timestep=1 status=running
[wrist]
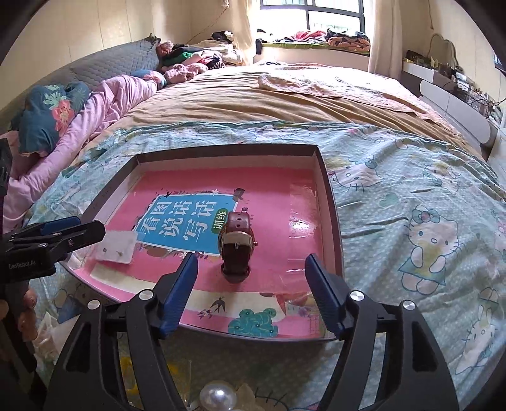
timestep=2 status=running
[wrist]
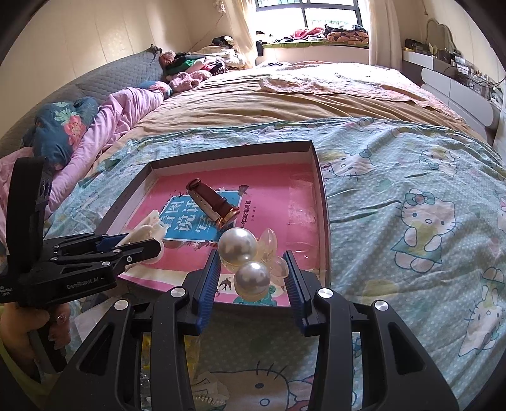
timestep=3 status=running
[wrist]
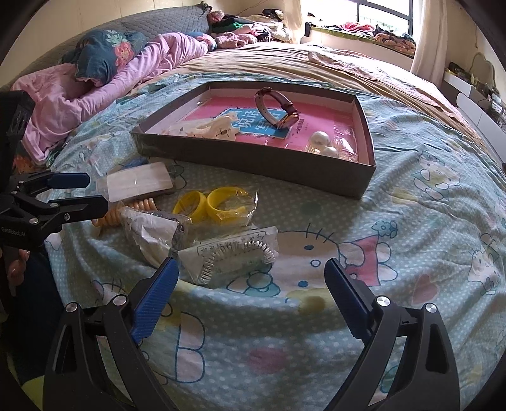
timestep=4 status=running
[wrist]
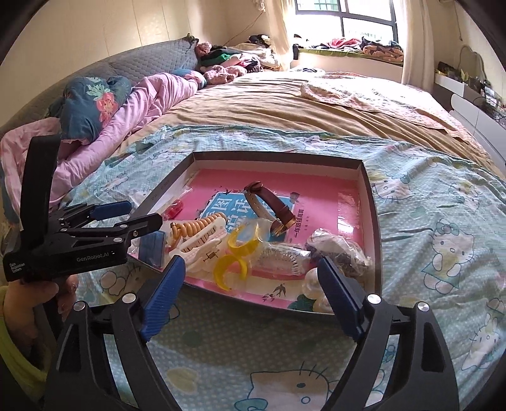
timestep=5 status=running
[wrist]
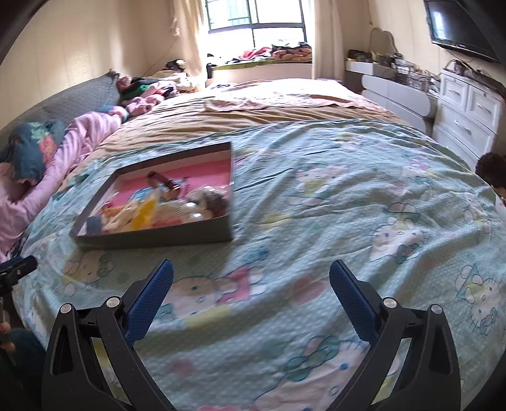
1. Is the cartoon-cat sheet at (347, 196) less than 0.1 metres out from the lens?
Nope.
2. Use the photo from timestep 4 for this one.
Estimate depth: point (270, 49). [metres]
1.716 metres.
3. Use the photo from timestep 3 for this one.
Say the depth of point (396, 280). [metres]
0.112 metres.
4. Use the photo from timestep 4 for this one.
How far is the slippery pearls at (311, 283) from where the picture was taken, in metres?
0.150 metres.
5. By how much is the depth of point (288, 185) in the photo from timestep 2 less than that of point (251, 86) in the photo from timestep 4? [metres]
0.713 metres.
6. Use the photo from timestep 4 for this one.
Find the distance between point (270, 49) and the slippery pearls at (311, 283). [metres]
2.489 metres.
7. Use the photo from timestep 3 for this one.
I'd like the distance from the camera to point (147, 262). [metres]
0.134 metres.
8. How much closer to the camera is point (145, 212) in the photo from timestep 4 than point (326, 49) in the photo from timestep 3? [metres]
0.692 metres.
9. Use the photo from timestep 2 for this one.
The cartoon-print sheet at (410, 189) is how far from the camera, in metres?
0.188 metres.
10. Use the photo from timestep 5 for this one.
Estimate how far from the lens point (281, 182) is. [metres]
0.293 metres.
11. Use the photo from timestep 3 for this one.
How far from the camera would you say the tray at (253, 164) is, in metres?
0.190 metres.
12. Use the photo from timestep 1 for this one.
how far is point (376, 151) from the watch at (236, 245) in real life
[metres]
0.278 metres.
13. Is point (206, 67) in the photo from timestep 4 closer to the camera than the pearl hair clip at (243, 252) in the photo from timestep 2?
Nope.
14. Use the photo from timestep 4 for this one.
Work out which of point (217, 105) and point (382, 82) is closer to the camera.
Point (217, 105).
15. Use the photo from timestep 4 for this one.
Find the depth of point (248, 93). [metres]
0.838 metres.
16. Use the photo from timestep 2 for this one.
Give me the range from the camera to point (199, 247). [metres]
0.211 metres.
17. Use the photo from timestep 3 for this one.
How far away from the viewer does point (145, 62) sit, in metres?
0.595 metres.
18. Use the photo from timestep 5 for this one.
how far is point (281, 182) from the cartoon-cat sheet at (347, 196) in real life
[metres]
0.104 metres.
